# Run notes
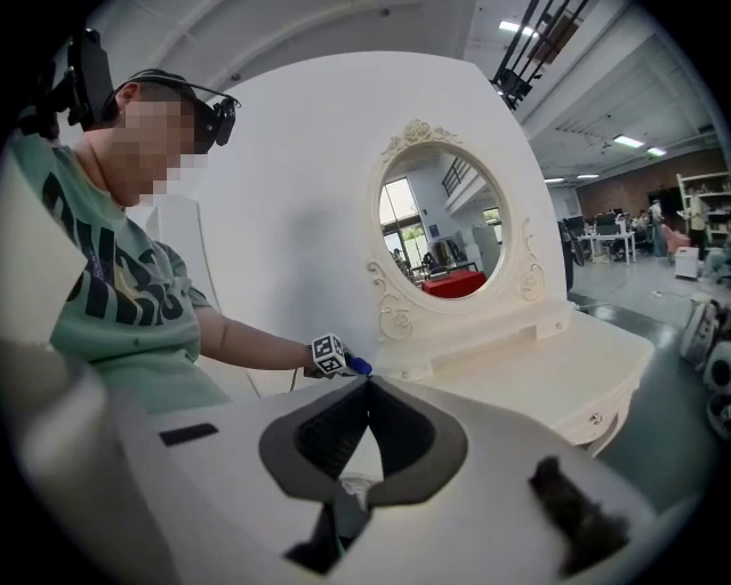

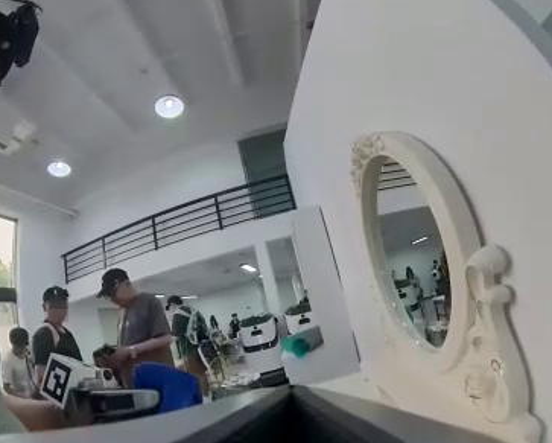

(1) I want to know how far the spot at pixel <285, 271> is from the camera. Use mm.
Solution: about 4259 millimetres
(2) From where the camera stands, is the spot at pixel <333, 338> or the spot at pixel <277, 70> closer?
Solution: the spot at pixel <333, 338>
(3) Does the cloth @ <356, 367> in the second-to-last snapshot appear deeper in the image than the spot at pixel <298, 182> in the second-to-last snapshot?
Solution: no
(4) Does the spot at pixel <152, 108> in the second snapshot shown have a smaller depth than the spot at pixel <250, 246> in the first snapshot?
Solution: no
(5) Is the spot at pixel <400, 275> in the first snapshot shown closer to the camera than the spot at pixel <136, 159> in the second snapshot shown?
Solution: yes
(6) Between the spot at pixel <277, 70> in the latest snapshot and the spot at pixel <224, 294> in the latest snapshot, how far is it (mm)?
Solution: about 4794 millimetres
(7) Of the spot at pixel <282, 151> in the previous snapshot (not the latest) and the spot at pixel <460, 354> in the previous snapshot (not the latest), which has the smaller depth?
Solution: the spot at pixel <460, 354> in the previous snapshot (not the latest)
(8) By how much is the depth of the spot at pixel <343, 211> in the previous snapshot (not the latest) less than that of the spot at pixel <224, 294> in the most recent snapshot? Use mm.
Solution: 4092 millimetres
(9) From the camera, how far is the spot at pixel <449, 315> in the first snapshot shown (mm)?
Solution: about 592 millimetres
